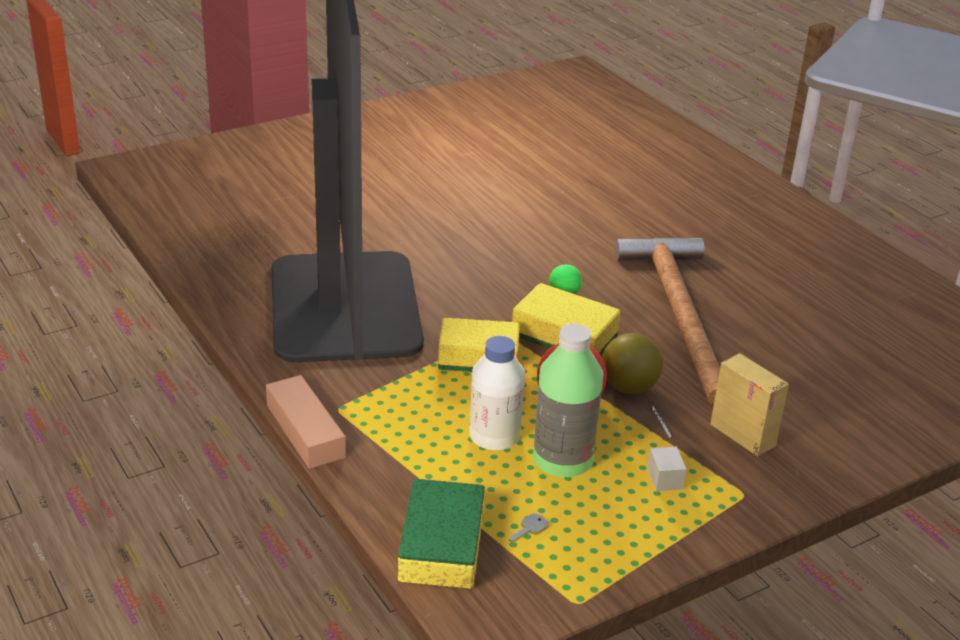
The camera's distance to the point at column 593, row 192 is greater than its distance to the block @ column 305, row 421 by 0.5 meters.
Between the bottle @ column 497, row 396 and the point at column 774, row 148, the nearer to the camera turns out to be the bottle @ column 497, row 396.
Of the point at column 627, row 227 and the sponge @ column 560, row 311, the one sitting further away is the point at column 627, row 227.
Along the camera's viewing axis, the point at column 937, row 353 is 1.6 meters out.
